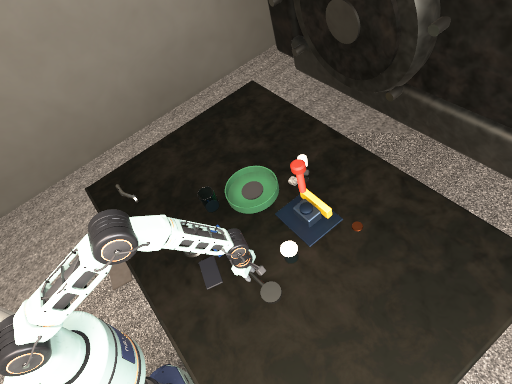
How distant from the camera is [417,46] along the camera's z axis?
125.8cm

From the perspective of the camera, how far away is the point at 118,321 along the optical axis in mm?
2312

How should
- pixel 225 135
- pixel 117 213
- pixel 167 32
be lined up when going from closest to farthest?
pixel 117 213, pixel 225 135, pixel 167 32

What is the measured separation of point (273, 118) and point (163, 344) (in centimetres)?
148.1

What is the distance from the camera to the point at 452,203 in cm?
135.9

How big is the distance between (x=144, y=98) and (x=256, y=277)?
8.525 ft

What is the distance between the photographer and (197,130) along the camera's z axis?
197.0 cm

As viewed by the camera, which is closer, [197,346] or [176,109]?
[197,346]

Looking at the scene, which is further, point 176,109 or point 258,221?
point 176,109

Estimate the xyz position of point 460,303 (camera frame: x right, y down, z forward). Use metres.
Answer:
(0.651, 0.355, 1.139)

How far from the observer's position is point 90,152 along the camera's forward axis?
3.355 metres

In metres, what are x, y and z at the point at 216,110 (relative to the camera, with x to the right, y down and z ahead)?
(-0.226, -0.465, 2.044)

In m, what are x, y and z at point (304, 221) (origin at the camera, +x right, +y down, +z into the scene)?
(0.192, 0.117, 1.420)

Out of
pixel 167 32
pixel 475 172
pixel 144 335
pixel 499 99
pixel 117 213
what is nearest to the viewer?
pixel 117 213

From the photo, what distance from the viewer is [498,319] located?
3.570 feet

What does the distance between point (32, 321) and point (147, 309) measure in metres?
1.512

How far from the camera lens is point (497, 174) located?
2357mm

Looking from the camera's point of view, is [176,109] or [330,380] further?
[176,109]

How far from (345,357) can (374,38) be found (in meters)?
1.141

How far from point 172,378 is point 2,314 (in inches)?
39.67

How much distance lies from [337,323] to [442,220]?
553 millimetres

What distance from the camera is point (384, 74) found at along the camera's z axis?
146.1 cm

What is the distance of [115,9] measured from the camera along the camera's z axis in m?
2.825
